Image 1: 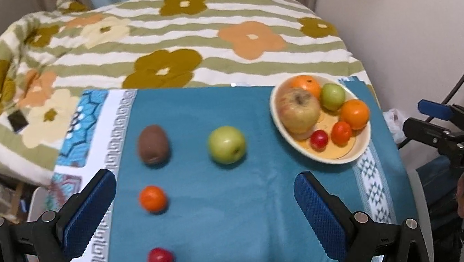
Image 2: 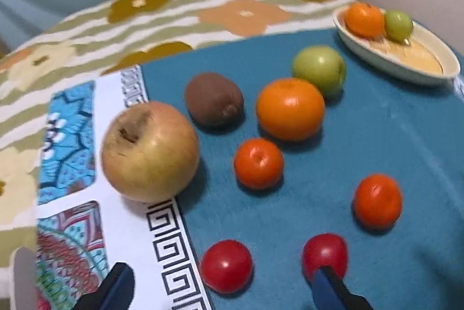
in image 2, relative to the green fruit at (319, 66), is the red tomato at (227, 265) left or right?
left
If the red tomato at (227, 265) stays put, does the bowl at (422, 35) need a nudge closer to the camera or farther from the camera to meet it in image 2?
closer
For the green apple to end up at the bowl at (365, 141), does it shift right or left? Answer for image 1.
right
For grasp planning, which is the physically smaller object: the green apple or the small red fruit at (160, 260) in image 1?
the small red fruit
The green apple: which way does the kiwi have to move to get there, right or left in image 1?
right
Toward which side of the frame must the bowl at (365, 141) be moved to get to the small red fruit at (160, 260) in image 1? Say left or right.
left
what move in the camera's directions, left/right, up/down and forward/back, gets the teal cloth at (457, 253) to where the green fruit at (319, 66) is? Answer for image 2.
left: 105 millimeters, up: 167 millimeters, forward: 60 millimeters
